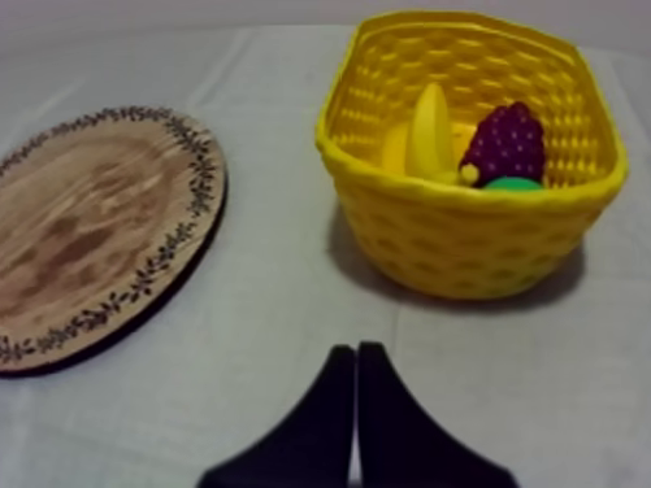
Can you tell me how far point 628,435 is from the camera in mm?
240

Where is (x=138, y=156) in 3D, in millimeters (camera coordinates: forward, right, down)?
(451, -178, -82)

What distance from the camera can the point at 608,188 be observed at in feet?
0.754

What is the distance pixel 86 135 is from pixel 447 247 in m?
0.405

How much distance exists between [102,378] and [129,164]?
0.725 feet

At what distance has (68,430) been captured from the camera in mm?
273

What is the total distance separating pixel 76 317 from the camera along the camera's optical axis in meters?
0.323

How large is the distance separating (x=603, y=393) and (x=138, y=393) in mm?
285

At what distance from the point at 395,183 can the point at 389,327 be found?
107 mm

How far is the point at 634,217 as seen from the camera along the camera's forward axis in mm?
355

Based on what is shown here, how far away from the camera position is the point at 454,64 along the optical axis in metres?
0.406

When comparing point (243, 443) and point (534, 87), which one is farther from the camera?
point (534, 87)

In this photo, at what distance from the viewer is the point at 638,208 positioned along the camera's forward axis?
1.188 feet

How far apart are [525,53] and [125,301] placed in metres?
0.365

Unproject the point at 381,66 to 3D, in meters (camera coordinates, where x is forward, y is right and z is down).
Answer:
(0.395, 0.044, -0.146)

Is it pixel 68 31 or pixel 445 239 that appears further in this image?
pixel 68 31

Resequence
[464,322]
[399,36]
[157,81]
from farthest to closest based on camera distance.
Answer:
[157,81], [399,36], [464,322]

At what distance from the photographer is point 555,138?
0.373 metres

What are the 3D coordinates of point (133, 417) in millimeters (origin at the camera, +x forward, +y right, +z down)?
(279, -118, 104)

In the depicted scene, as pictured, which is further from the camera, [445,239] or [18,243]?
[18,243]

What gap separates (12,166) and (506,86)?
0.498 meters

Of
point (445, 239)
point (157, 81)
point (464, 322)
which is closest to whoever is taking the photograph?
point (445, 239)

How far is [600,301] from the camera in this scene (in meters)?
0.306
